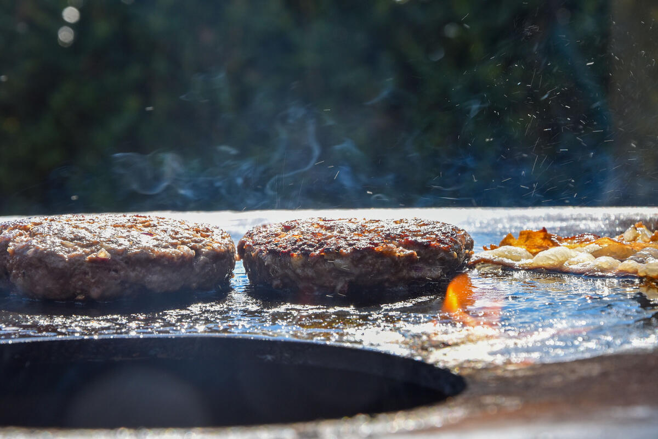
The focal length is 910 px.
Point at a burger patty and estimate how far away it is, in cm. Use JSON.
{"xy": [352, 253], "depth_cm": 39.6}
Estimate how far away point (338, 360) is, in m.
0.319
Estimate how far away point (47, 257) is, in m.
0.383
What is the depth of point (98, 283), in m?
0.386
